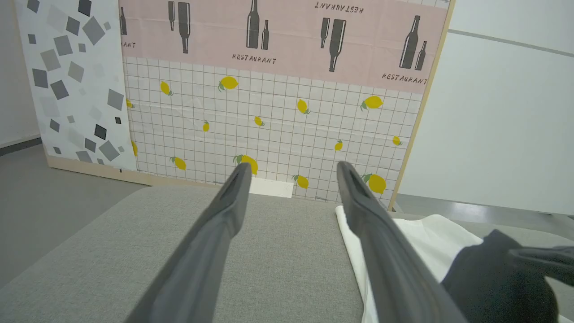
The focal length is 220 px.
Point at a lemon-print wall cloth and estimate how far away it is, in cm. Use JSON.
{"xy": [296, 144], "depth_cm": 99.6}
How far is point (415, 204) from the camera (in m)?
1.246
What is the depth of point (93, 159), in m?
1.152
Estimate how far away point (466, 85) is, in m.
0.984
